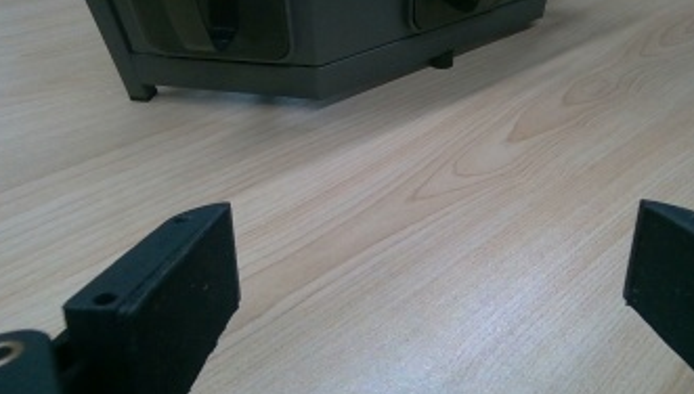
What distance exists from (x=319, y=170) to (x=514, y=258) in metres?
0.082

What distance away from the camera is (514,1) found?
0.259m

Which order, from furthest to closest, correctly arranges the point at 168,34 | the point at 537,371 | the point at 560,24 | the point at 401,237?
the point at 560,24 → the point at 168,34 → the point at 401,237 → the point at 537,371

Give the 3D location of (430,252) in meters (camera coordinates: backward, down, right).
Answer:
(-0.149, 0.018, 0.028)

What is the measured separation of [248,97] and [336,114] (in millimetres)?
48

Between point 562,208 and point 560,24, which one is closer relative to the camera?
point 562,208

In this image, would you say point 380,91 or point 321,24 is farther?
point 380,91

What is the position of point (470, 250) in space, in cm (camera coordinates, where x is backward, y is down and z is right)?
(-14.9, 1.8, 4.1)

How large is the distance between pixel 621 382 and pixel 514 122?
0.123 m

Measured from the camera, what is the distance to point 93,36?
29.7 centimetres

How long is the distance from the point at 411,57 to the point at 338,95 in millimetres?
42

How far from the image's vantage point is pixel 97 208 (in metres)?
0.174

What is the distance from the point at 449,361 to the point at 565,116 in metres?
0.140

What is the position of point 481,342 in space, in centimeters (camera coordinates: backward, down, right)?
(-12.4, 4.0, 3.7)

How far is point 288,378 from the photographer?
4.74 inches

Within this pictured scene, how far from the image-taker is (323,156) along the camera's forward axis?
19.2cm

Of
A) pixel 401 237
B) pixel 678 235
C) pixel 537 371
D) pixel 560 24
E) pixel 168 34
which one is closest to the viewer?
pixel 678 235

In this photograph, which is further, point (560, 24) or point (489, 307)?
point (560, 24)

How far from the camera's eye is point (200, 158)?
19.5 centimetres

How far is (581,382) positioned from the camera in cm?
11.3

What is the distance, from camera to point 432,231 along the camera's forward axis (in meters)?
0.156

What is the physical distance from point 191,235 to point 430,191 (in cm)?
11.1

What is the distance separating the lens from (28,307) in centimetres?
14.3
